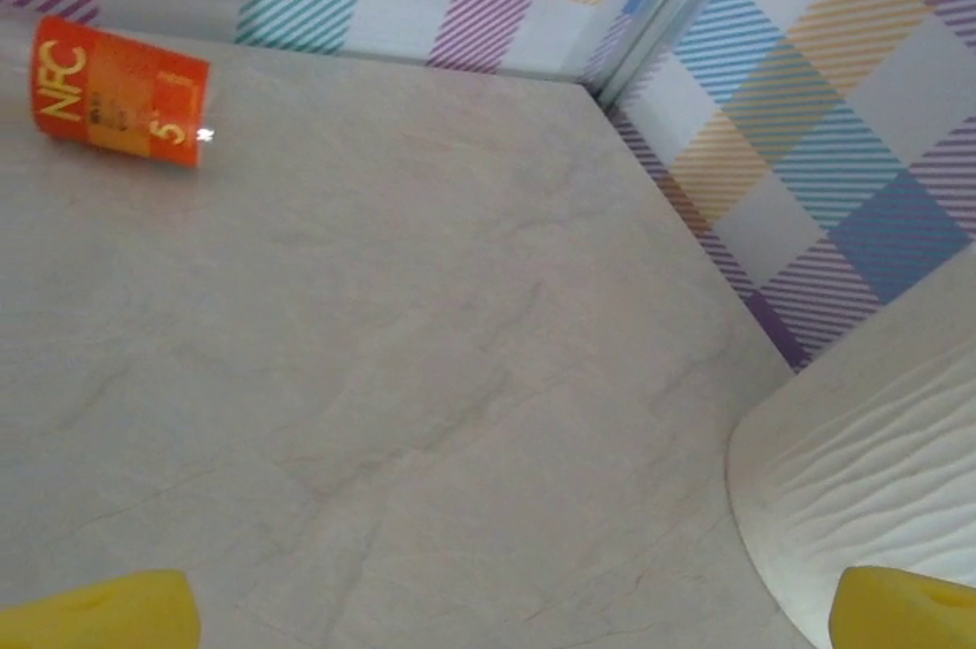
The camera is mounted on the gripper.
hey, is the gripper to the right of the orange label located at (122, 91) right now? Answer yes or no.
yes
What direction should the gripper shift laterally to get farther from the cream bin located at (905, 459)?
left
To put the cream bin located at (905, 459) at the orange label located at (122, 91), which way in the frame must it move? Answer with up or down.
up
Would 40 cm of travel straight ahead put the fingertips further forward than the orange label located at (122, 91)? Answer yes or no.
yes
